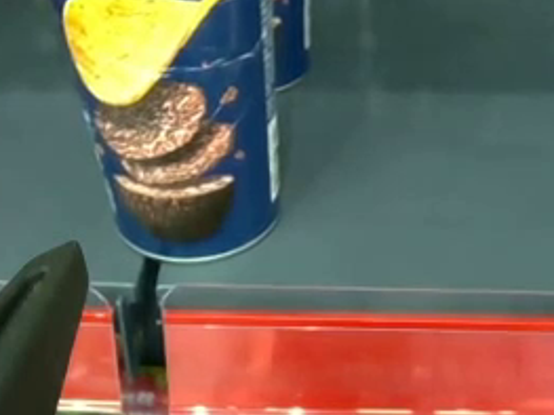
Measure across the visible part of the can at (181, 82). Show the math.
True span ≈ 6.0 cm
Endpoints: (81, 86), (273, 79)
Apparent span = sqrt((273 - 81)^2 + (86 - 79)^2) = 192 px
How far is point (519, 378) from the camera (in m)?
0.246
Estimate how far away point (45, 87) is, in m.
0.352
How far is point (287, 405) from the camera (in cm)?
25.6
